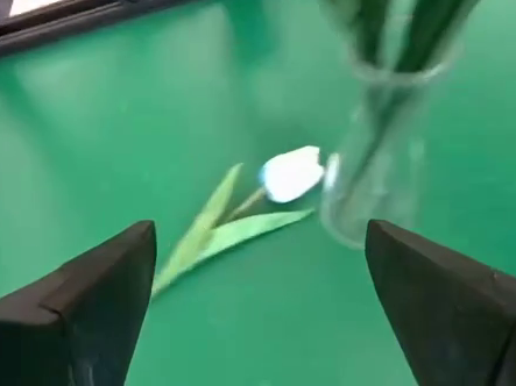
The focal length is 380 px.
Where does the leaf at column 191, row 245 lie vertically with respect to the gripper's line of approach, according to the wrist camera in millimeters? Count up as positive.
-81

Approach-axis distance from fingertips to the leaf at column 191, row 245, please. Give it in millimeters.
130

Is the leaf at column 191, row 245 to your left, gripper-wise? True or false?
true

